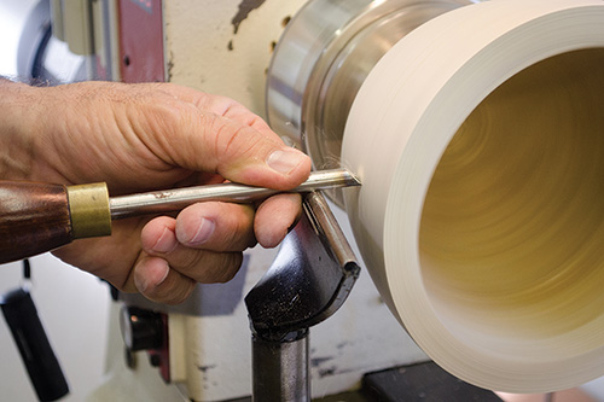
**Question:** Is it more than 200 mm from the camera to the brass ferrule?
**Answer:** yep

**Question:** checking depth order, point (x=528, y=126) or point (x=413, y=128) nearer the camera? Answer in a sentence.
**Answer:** Of point (x=528, y=126) and point (x=413, y=128), the camera is closer to point (x=413, y=128).

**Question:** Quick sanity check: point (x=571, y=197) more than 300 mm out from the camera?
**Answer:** yep

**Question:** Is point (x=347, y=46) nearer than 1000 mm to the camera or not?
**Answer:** yep

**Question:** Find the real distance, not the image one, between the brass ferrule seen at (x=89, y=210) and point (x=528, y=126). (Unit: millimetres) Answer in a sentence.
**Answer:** Between the brass ferrule seen at (x=89, y=210) and point (x=528, y=126), the distance is 245 mm.

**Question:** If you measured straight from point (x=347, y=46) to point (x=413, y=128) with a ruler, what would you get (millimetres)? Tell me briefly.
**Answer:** Straight-line distance, point (x=347, y=46) to point (x=413, y=128): 169 mm.

